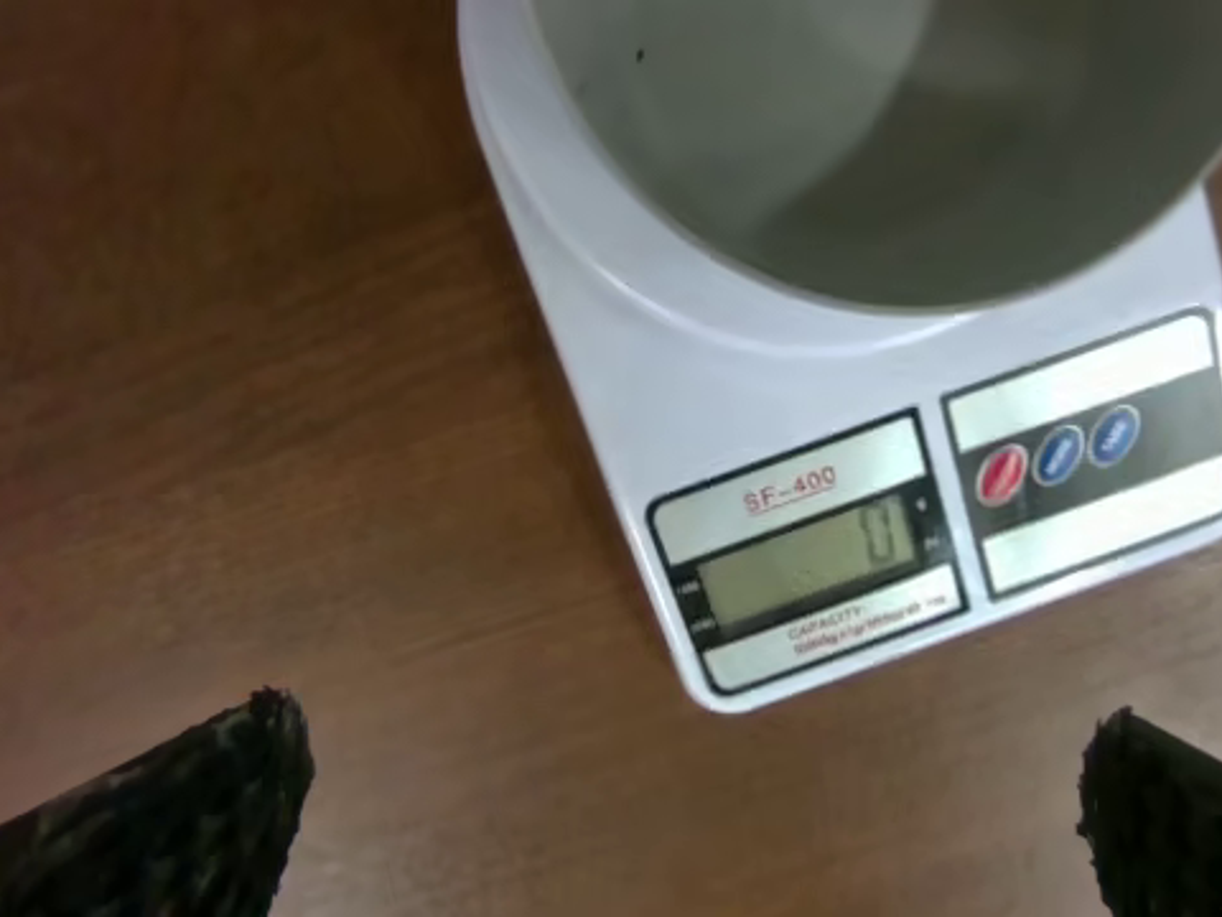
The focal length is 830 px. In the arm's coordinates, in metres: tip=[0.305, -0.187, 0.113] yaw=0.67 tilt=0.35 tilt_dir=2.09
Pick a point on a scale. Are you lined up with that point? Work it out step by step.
Scale: pixel (894, 472)
Spot straight below the gripper: (684, 555)
Gap right in the image ≈ 0.050 m
Gap up in the image ≈ 0.020 m
Image right, in the arm's axes = (cos(yaw), sin(yaw)) = (cos(0.67), sin(0.67)) = (0.784, 0.621)
Image up, in the arm's axes = (-sin(yaw), cos(yaw)) = (-0.621, 0.784)
Move = gap right · image right + gap up · image up = 0.050 · (0.784, 0.621) + 0.020 · (-0.621, 0.784) = (0.027, 0.047) m
New position = tip + move = (0.305, -0.187) + (0.027, 0.047) = (0.332, -0.140) m
Distance to move = √(0.027² + 0.047²) = 0.054 m
Lined up (within 0.02 m)? 0.054 ≥ 0.02, so no
